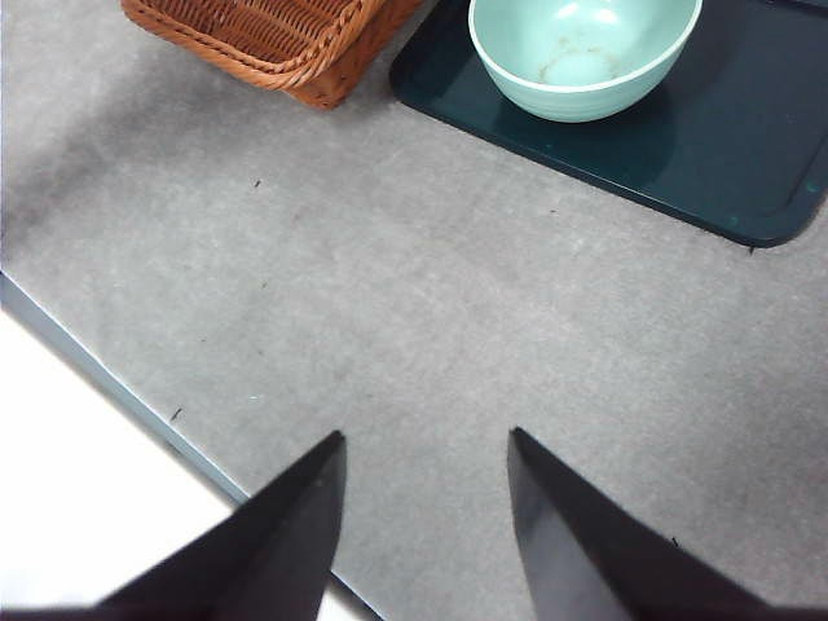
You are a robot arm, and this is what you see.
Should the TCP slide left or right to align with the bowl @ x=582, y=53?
It's right for the bowl @ x=582, y=53.

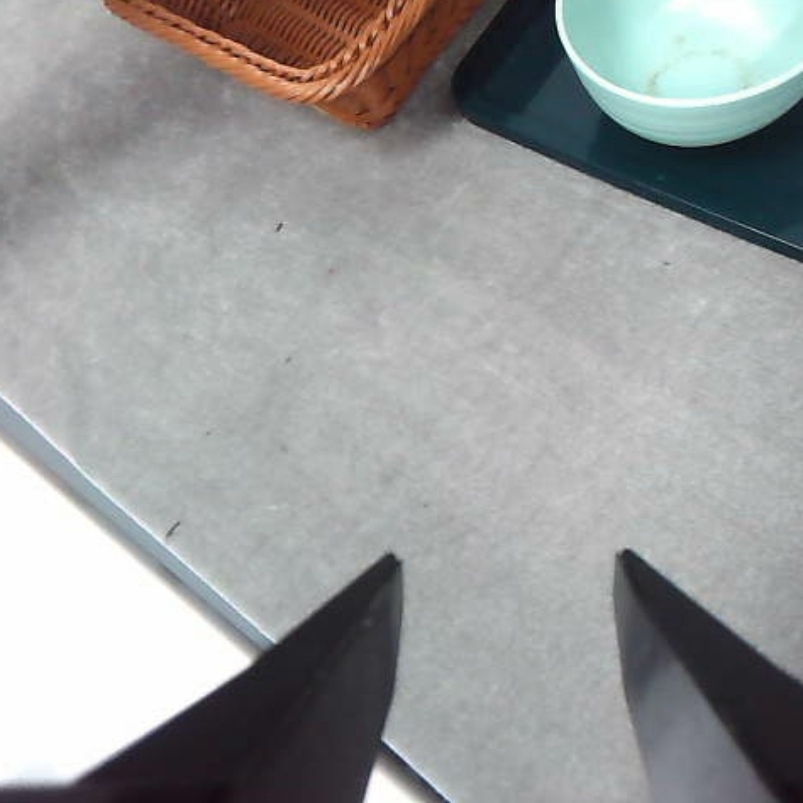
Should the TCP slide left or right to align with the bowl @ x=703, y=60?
It's right for the bowl @ x=703, y=60.

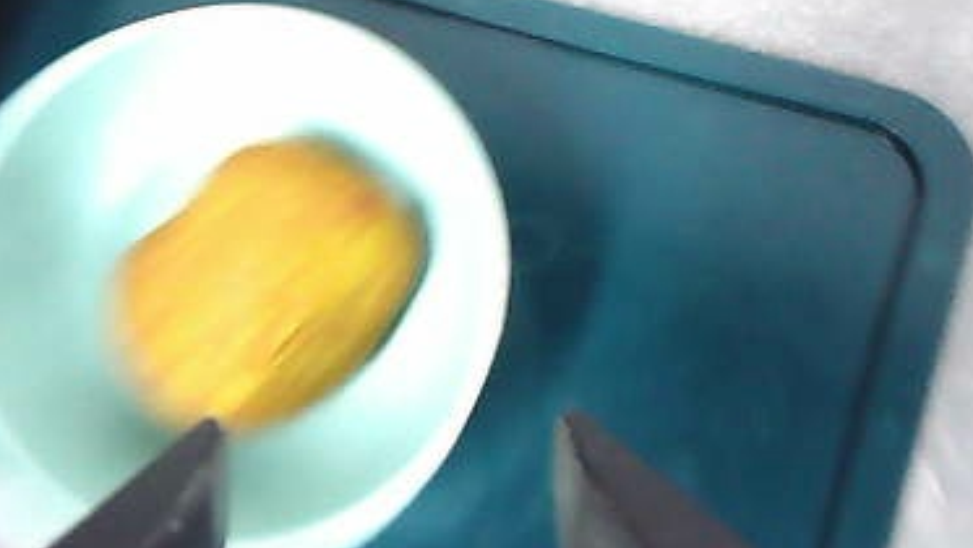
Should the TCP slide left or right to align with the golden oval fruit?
It's left for the golden oval fruit.

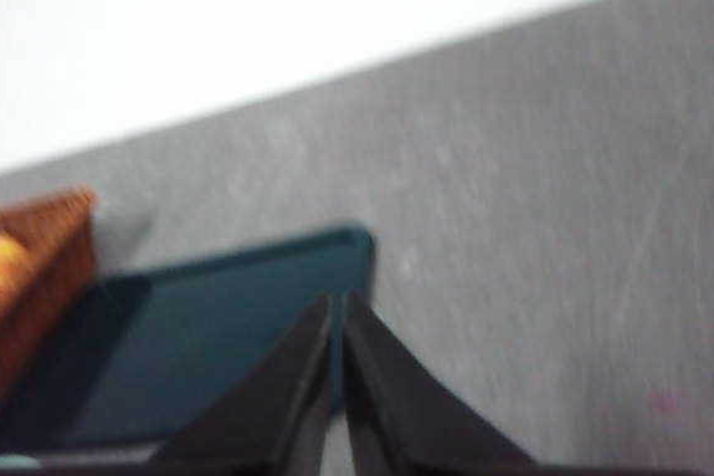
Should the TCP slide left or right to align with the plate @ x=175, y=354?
It's left for the plate @ x=175, y=354.

